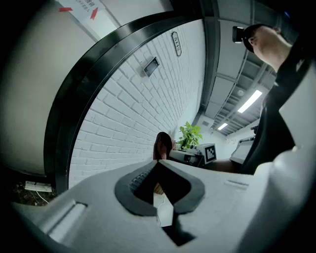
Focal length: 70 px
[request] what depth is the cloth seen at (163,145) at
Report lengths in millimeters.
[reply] 231 mm
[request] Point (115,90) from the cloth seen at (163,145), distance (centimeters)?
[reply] 39.0 cm
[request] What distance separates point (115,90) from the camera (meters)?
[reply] 0.364 m
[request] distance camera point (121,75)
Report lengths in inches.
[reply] 13.7 in
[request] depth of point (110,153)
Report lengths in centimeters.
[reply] 50.9 cm
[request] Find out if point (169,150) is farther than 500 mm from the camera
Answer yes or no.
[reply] no
